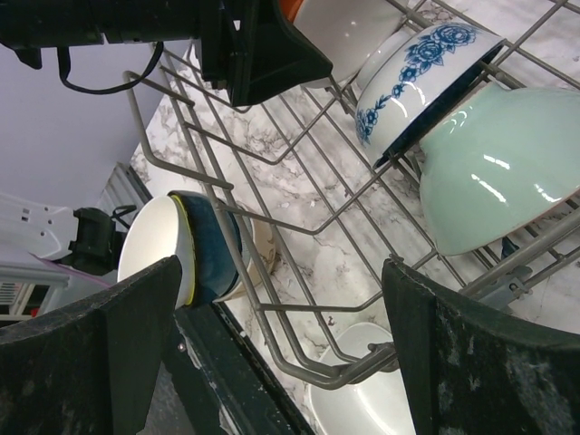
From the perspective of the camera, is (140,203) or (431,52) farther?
(140,203)

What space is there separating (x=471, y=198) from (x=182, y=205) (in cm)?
24.9

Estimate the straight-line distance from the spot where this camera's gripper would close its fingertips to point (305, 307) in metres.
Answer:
0.11

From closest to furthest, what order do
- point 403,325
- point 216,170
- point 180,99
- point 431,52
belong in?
point 403,325 → point 431,52 → point 216,170 → point 180,99

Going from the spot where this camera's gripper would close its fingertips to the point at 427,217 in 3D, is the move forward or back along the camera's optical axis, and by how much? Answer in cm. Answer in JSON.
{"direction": "forward", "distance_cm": 7.3}

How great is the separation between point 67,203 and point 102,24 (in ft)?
2.33

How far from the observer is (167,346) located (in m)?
0.52

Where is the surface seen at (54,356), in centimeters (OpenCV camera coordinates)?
(-4.9, 2.8, 7.2)

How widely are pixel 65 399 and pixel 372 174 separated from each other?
1.100ft

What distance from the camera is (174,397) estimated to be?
488 millimetres

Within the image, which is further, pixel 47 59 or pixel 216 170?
pixel 47 59

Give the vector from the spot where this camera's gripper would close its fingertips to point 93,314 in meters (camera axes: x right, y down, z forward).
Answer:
(-0.044, 0.004, -0.061)

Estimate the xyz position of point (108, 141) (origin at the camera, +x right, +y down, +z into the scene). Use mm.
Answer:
(-394, -167, 753)

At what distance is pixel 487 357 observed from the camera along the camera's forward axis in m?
0.07

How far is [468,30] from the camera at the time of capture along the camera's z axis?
0.21m

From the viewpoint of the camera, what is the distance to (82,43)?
0.655 feet

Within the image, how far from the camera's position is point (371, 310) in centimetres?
33.9

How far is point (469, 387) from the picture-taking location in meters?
0.07

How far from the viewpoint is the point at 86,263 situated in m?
0.51

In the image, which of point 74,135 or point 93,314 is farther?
point 74,135

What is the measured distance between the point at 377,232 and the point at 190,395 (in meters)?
0.33

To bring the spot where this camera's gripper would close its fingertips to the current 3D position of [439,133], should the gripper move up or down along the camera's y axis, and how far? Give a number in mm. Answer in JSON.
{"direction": "up", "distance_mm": 68}

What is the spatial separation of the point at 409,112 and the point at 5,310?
293.7cm

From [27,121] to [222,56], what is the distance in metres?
0.62

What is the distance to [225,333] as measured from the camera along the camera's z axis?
0.46 metres

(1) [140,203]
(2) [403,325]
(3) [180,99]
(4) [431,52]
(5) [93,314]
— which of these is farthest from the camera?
(1) [140,203]

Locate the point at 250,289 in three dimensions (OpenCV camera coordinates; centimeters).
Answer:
(-2.7, 4.4, 22.7)
